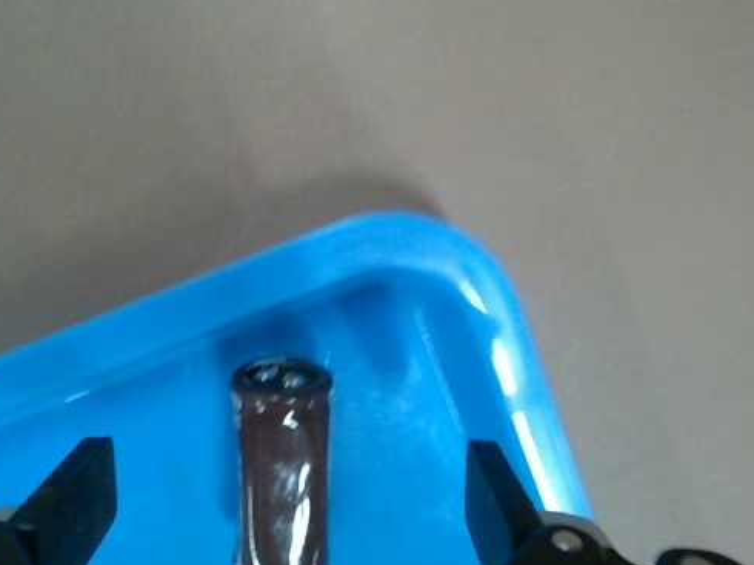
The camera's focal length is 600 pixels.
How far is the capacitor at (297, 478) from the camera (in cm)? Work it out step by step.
True span ~ 2.4 cm
Endpoints: (242, 478), (328, 478)
Span in pixels = 328 - 242 = 86 px
Distance from the camera = focal length * true span / span in pixels = 600 * 2.4 / 86 = 16.7 cm
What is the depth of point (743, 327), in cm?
19.1
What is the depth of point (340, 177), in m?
0.18
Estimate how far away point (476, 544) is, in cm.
14.1
